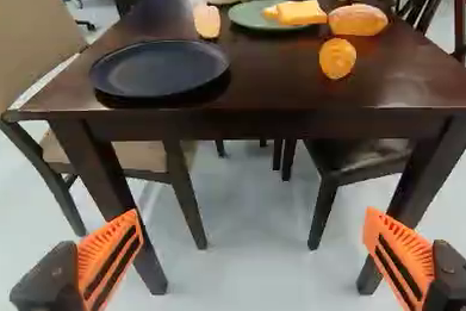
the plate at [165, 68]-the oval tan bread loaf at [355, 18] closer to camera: The plate.
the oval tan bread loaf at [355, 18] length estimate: 13.3 cm.
